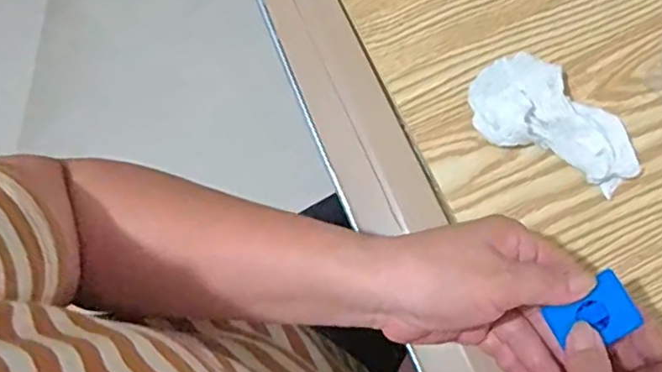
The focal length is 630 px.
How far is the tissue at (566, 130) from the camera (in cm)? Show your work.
Edges: (469, 84), (640, 167)
Real size ≈ 12.9 cm
Size in the image = √((640 − 469)² + (167 − 84)²) = 190 px
Depth = focal length × real size ÷ size in the image = 630 × 12.9 ÷ 190 = 42.8 cm
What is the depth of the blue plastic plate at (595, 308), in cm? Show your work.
Edges: (555, 341), (629, 294)
Real size ≈ 4.7 cm
Size in the image = √((629 − 555)² + (341 − 294)²) = 88 px
Depth = focal length × real size ÷ size in the image = 630 × 4.7 ÷ 88 = 33.6 cm
